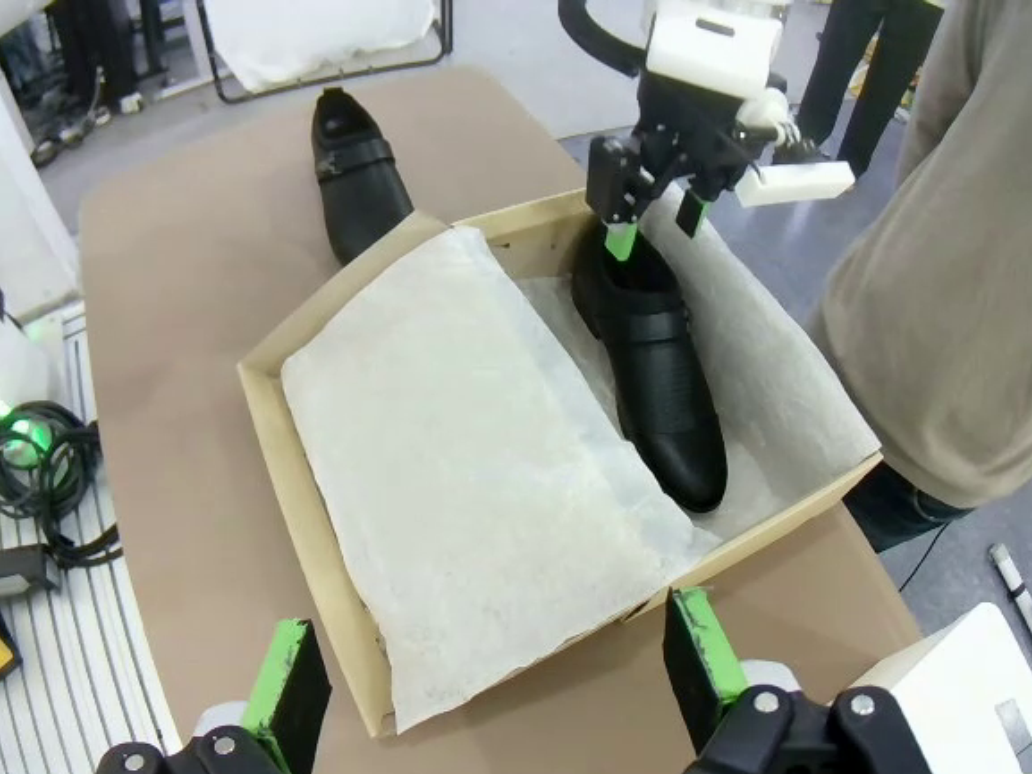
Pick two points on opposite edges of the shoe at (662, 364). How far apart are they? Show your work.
True size ≈ 7.1 cm
Edge pixels: (615, 382), (694, 353)
Size in pixels = sqrt((694 - 615)^2 + (382 - 353)^2) = 84 px
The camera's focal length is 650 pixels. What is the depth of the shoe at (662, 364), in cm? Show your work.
Distance from the camera = focal length * true size / size in pixels = 650 * 7.1 / 84 = 54.9 cm
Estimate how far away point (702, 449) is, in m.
0.514
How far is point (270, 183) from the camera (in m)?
0.703
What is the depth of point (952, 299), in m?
0.488
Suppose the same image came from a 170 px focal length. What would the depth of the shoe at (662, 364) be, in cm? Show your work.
Distance from the camera = focal length * true size / size in pixels = 170 * 7.1 / 84 = 14.4 cm
